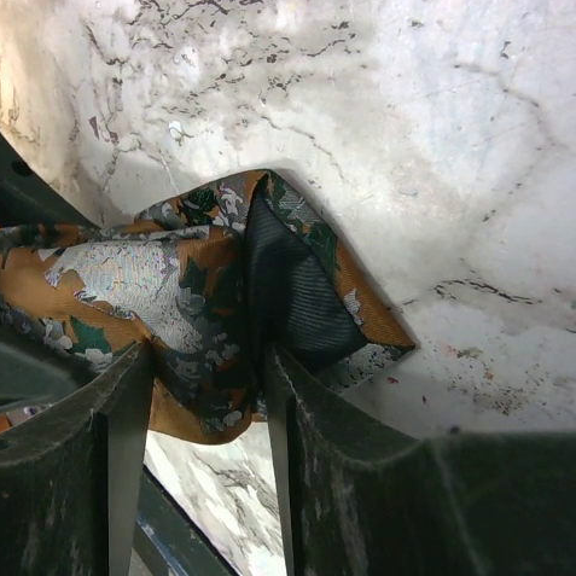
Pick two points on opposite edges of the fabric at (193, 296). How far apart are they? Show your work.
True size ≈ 7.7 cm
Opposite edges: (171, 199), (227, 439)
Apparent size = √((227 − 171)² + (439 − 199)²) = 246 px
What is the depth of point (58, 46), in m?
0.201
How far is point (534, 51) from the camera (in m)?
0.073
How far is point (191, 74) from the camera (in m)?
0.139
